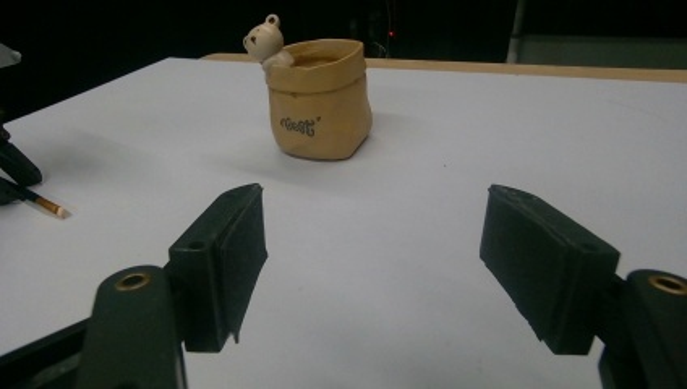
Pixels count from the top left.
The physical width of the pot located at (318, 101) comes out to 7.7 cm.
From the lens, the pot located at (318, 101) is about 25.1 cm away.
